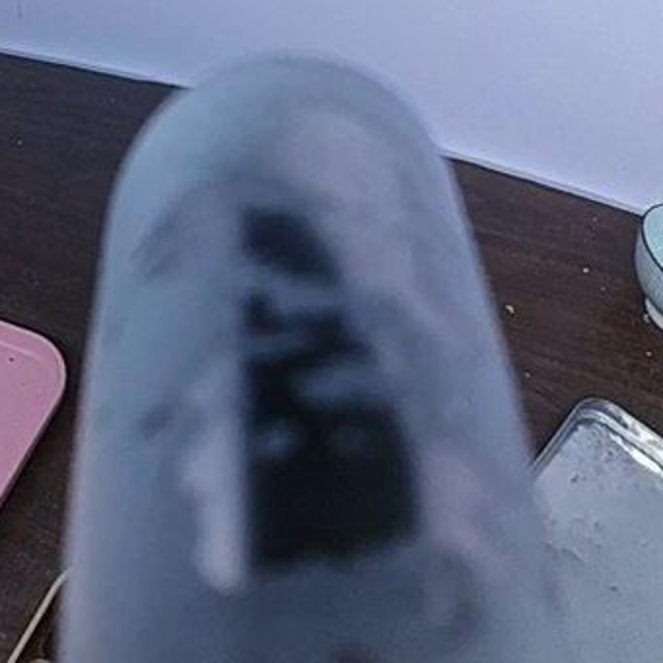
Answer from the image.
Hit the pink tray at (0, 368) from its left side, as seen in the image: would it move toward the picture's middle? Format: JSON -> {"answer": "yes"}
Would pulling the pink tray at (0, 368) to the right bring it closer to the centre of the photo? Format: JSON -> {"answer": "yes"}
